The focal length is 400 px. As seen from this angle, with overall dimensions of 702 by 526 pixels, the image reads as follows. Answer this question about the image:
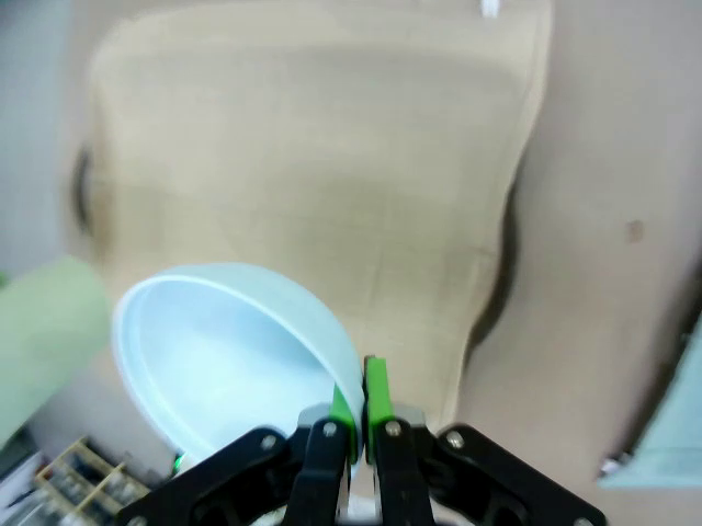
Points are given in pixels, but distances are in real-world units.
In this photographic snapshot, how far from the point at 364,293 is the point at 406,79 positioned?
16.3cm

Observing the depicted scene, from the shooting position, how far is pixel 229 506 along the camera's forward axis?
8.9 cm

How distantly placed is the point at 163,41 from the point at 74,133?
17.5cm

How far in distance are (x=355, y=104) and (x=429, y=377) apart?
8.63 inches

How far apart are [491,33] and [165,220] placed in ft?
1.056

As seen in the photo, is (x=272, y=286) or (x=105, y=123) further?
(x=105, y=123)

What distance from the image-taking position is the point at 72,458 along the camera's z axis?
2465 mm

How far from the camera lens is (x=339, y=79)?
26.2 centimetres

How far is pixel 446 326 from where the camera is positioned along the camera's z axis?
0.297m

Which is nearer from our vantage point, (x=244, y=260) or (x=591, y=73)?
(x=591, y=73)

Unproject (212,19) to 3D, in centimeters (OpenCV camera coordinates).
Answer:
(-11.7, -21.2, 27.3)

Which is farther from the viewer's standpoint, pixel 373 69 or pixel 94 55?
pixel 94 55

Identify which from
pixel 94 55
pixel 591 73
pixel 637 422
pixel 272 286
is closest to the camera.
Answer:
pixel 272 286

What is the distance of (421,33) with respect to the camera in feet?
0.777

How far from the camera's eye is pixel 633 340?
259mm

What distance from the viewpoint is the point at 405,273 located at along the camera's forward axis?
296 mm

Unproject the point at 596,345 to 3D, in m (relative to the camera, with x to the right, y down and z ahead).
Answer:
(0.193, 0.059, 0.271)

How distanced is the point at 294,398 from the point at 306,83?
219 millimetres

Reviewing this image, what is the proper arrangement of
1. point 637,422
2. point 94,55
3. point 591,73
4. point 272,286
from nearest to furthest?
point 272,286, point 591,73, point 637,422, point 94,55

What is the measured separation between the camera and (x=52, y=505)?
6.718 feet

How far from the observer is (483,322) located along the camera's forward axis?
0.865 ft

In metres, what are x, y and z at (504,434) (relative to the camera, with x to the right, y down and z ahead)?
(0.138, 0.148, 0.324)
